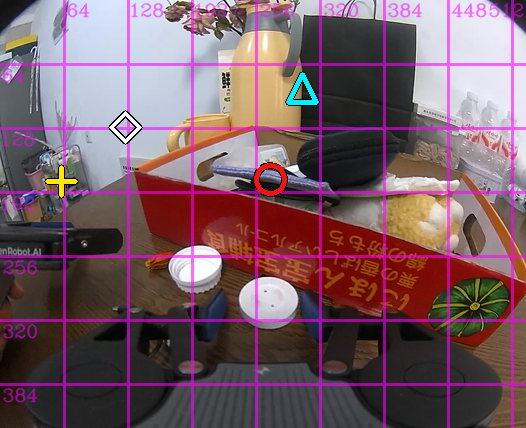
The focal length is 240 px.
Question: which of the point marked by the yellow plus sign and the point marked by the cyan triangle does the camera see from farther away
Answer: the point marked by the yellow plus sign

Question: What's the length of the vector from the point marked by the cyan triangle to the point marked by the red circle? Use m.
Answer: about 0.425 meters

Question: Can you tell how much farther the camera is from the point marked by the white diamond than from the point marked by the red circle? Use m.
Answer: about 0.773 meters

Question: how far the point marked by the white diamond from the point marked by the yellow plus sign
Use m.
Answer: about 0.733 meters

